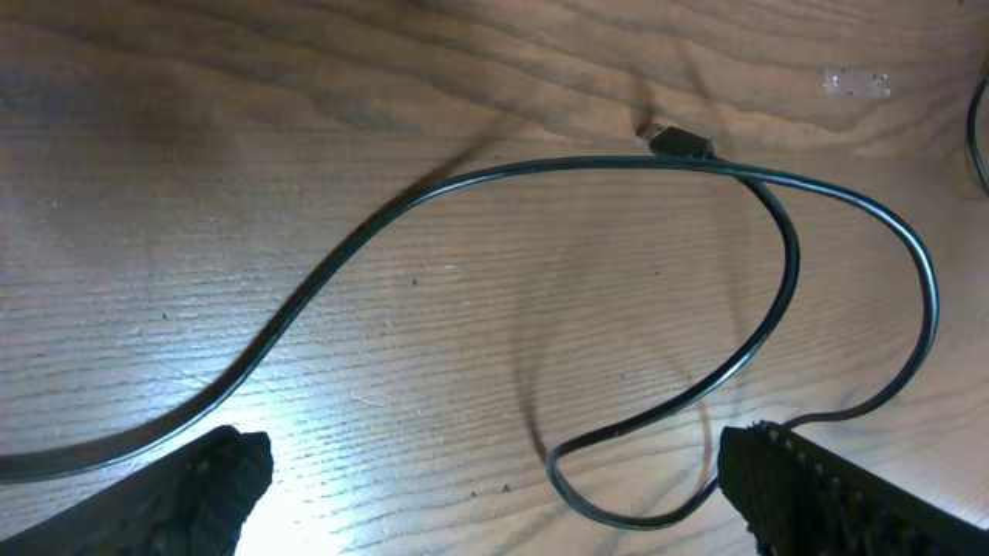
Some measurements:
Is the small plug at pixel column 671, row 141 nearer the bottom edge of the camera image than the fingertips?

No

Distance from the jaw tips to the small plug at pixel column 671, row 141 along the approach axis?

Around 15.9 cm

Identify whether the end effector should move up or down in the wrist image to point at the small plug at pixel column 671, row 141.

Up

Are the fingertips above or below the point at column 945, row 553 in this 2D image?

Above

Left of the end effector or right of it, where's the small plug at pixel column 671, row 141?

Right

